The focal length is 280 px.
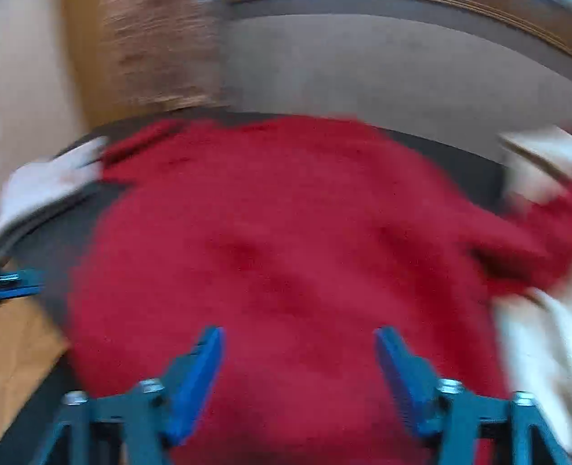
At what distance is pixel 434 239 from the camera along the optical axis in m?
0.223

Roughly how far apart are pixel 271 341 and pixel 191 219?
6.83 inches

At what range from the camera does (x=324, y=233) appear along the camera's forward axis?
0.266 meters

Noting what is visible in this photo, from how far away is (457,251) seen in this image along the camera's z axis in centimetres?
21.0

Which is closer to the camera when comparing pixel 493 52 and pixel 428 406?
pixel 428 406

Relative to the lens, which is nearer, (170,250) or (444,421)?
(444,421)

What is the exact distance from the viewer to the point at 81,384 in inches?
6.52

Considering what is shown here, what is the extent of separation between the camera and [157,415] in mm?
63

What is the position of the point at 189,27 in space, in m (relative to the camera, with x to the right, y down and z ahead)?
(-0.265, -0.556, 0.566)

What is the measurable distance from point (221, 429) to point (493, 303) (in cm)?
24.7

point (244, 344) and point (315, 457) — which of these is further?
point (244, 344)

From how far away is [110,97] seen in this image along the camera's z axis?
118.1 cm

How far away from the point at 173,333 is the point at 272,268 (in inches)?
3.93

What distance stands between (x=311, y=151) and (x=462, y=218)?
0.783ft

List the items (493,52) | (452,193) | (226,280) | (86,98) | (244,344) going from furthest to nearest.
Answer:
(86,98)
(493,52)
(452,193)
(226,280)
(244,344)

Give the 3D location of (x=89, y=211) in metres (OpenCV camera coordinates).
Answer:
(-0.315, -0.039, 0.366)

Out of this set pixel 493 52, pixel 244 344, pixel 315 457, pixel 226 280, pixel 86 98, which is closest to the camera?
pixel 315 457

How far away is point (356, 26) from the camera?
541 millimetres

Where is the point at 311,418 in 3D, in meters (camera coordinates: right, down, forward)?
(0.015, 0.116, 0.147)

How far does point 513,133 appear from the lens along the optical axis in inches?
19.56

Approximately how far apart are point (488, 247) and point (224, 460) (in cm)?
27.4

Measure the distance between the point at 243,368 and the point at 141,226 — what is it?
0.214 metres

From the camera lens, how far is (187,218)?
0.990 feet
